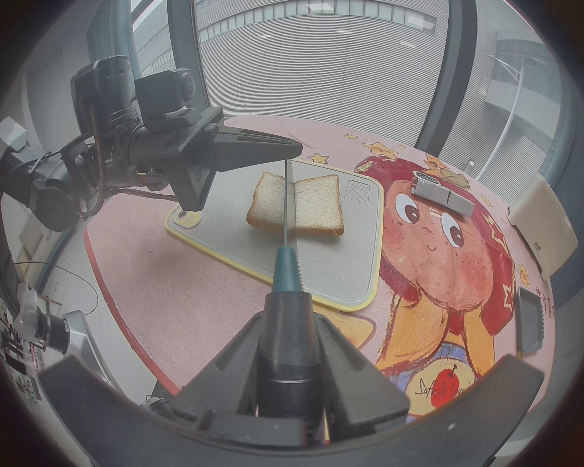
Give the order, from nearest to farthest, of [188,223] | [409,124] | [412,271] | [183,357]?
[183,357] → [412,271] → [188,223] → [409,124]

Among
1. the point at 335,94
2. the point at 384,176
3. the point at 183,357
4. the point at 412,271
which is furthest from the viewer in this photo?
the point at 335,94

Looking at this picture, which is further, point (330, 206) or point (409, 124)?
point (409, 124)

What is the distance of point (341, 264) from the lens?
0.14 m

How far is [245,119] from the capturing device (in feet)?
1.37

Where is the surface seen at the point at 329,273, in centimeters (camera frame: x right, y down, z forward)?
(3.3, 3.6, 13.6)

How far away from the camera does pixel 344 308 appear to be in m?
0.12

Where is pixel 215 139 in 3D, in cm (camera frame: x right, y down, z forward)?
(-5.9, -7.3, 10.3)

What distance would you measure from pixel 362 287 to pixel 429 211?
0.17 meters

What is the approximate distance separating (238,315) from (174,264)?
0.09m

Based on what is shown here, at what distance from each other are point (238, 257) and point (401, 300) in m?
0.16

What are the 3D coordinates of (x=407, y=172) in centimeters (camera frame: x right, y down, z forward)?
(22.0, -11.6, 24.8)

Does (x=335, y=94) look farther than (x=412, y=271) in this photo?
Yes

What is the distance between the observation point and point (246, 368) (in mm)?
47

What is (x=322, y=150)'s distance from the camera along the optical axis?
10.97 inches

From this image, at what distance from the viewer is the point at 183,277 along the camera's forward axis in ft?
0.44

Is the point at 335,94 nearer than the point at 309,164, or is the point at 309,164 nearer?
the point at 309,164

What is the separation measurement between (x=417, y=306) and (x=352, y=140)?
1.141 feet

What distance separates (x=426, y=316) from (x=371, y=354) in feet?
0.22

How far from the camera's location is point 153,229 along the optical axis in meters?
0.17

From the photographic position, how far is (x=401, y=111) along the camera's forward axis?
1.782ft

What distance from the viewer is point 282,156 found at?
4.81 inches

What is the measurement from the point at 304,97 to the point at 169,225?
0.94m
